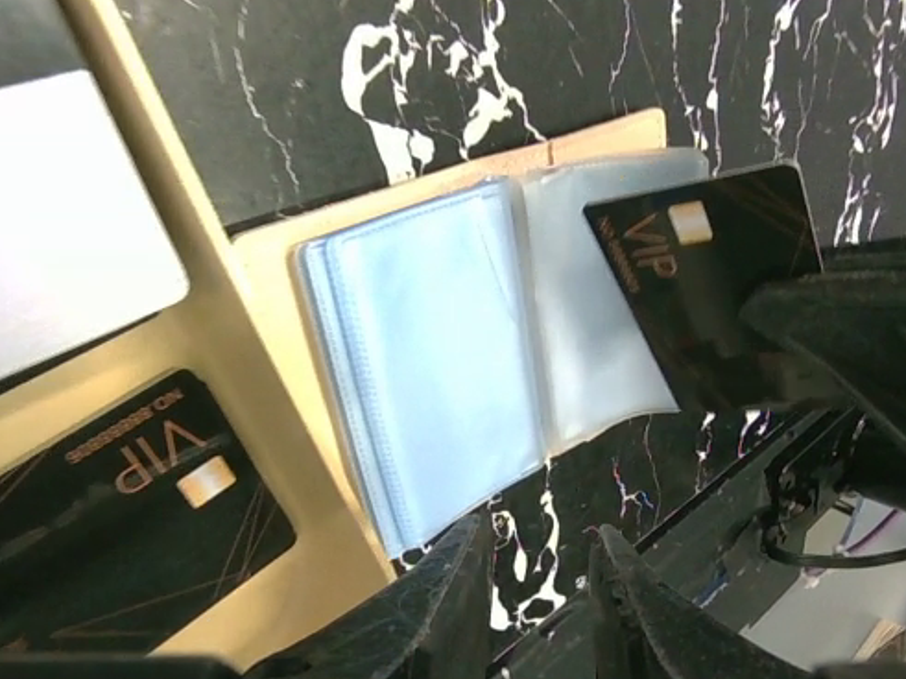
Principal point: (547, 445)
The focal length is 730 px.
**Question:** From the gripper's fingertips, what is the position of the black VIP credit card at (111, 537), in inches? Axes: x right, y up, z backward.
**Answer:** (-3.6, 0.0, -0.2)

